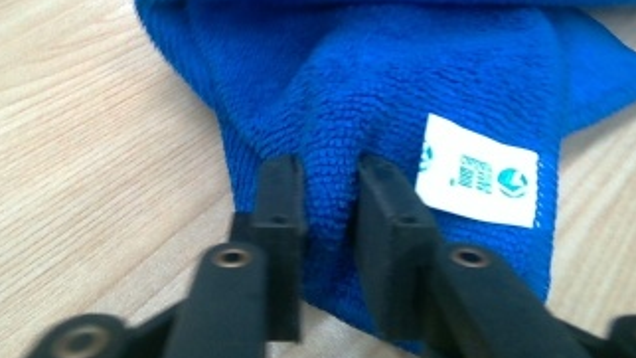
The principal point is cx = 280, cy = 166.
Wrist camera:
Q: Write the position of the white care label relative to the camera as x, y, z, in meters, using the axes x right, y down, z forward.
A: (0.042, 0.002, 0.091)
